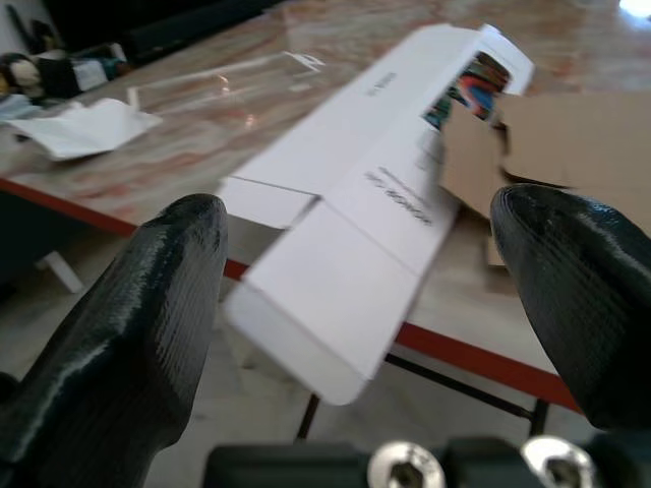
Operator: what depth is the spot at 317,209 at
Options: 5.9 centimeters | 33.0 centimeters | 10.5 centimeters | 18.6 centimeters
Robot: 18.6 centimeters
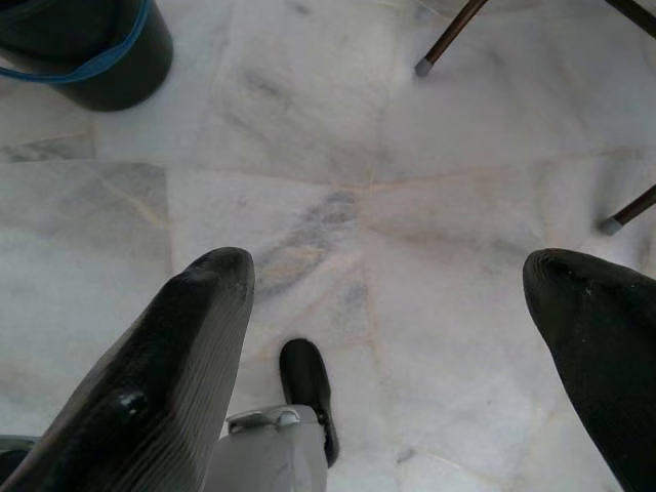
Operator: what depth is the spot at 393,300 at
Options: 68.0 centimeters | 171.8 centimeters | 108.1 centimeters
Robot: 68.0 centimeters
